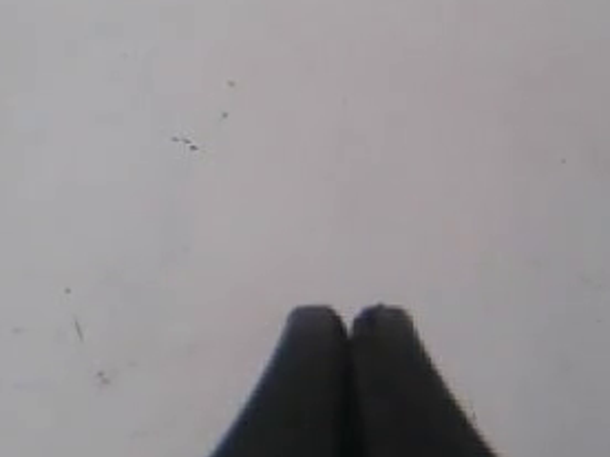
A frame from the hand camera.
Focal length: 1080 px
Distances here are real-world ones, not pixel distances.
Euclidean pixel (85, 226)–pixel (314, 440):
22.6cm
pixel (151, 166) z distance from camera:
32.2cm
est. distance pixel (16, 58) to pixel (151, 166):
7.0cm
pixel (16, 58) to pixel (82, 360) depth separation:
7.6cm
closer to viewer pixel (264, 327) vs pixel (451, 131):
pixel (264, 327)
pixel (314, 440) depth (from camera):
9.1cm
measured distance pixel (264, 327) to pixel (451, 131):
9.1cm
